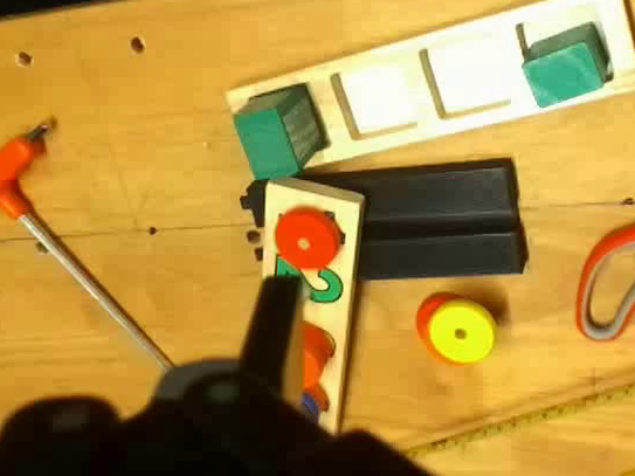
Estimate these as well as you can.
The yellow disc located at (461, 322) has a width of 3.7 cm.
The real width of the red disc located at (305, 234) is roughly 3.7 cm.
